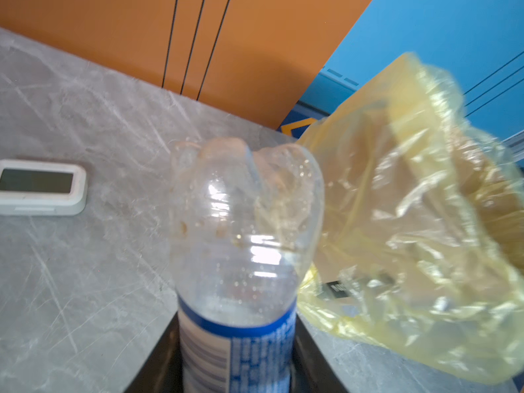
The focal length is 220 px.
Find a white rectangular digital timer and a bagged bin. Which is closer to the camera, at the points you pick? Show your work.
White rectangular digital timer: pixel (26, 187), depth ≈ 24.7 cm
Bagged bin: pixel (432, 278), depth ≈ 14.1 cm
Comparison: 14.1 < 24.7
Closer to the camera: bagged bin
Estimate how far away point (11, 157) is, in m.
0.281
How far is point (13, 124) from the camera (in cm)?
29.9
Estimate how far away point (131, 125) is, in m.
0.375
